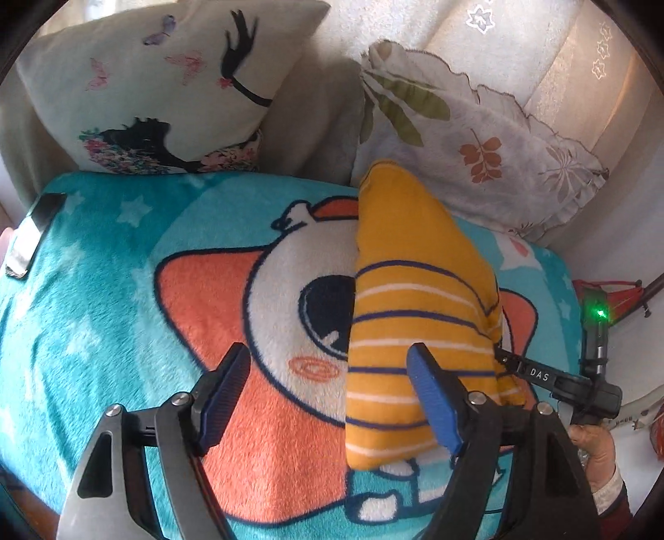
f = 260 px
leaf-print pillow pixel: [477, 137]
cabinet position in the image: Can't see any cabinet.
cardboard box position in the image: Cardboard box not visible.
pixel [540, 218] distance from viewpoint: 354 millimeters.
